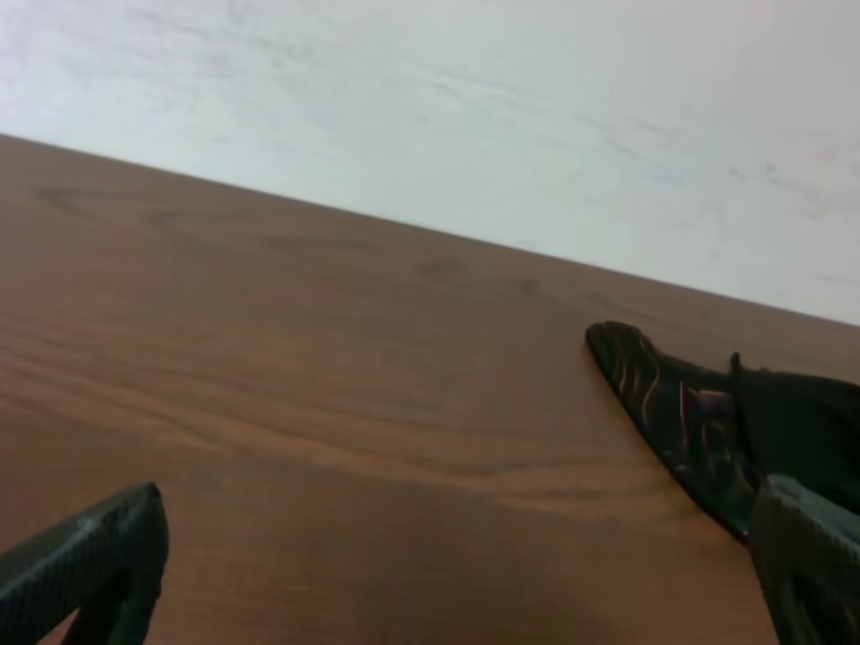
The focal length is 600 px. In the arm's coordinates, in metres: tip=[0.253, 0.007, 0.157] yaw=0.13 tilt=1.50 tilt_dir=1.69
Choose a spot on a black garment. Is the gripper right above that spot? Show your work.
Black garment: pixel (802, 426)
Going straight down, the gripper lands: below the picture
Gap right in the picture: about 0.268 m
Gap up in the picture: about 0.254 m
Picture right, in the arm's axes = (cos(yaw), sin(yaw)) = (cos(0.13), sin(0.13)) = (0.992, 0.130)
Picture up, in the arm's axes = (-sin(yaw), cos(yaw)) = (-0.130, 0.992)
Move = gap right * picture right + gap up * picture up = 0.268 * (0.992, 0.130) + 0.254 * (-0.130, 0.992) = (0.233, 0.287) m
New position = tip + move = (0.253, 0.007) + (0.233, 0.287) = (0.486, 0.294) m
Length of the move = sqrt(0.233^2 + 0.287^2) = 0.370 m
Lined up (within 0.02 m)? 0.370 >= 0.02, so no
